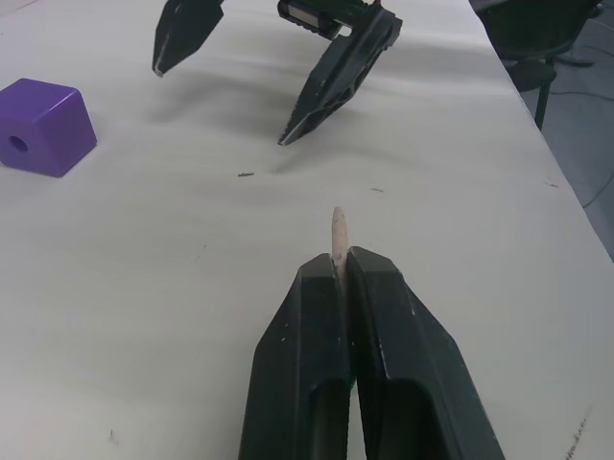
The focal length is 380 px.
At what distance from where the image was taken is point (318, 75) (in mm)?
165

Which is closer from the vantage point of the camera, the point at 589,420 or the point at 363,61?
the point at 589,420

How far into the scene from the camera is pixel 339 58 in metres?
0.168

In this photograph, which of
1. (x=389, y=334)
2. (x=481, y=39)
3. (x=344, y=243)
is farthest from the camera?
(x=481, y=39)

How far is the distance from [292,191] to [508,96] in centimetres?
19.0

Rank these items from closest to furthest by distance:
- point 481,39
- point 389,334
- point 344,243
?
1. point 389,334
2. point 344,243
3. point 481,39

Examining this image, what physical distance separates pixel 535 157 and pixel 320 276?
193mm

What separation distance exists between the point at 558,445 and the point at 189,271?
0.418ft

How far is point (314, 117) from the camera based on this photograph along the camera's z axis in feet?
0.567

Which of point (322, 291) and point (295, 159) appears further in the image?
point (295, 159)

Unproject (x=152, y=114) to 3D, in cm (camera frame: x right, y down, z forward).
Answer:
(-8.5, -6.3, 20.6)

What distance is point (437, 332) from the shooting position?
2.60 inches

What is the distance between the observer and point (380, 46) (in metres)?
0.183

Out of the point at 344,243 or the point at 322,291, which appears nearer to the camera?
the point at 322,291

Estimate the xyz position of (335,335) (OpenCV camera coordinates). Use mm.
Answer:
(5, 18, 64)

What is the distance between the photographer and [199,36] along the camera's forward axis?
0.621 feet

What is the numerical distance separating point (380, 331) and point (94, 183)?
0.513 feet

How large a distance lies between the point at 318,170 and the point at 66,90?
117mm

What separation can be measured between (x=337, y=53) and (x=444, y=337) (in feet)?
0.469

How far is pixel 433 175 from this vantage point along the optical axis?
19.0 centimetres

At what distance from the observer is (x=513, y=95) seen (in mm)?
265

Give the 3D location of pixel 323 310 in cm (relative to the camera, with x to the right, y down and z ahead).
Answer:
(0.3, 1.5, 6.8)

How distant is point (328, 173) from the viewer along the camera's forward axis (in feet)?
0.601
